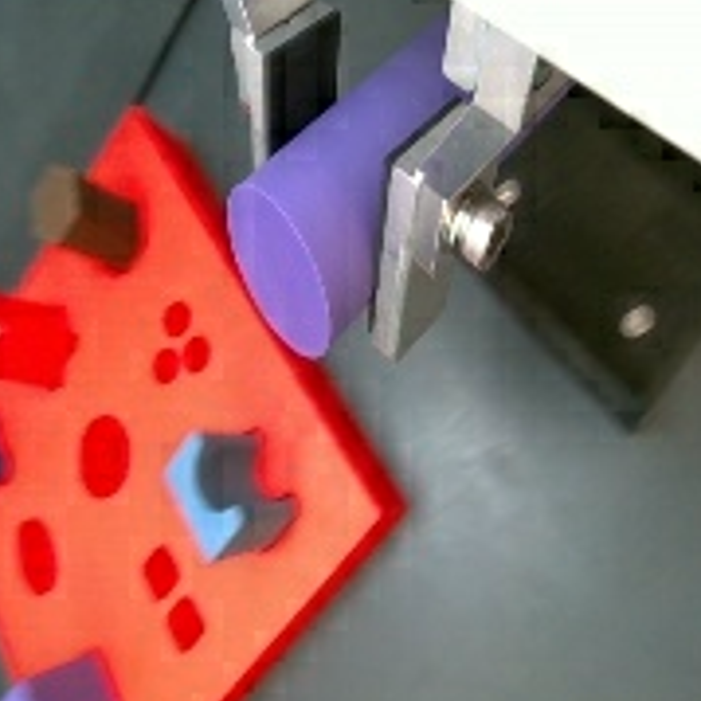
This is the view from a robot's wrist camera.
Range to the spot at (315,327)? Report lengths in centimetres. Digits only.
13.8
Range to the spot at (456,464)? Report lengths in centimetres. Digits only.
31.7
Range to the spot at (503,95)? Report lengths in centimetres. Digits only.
11.0
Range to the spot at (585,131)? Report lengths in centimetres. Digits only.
30.3
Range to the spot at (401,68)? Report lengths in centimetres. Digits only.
15.3
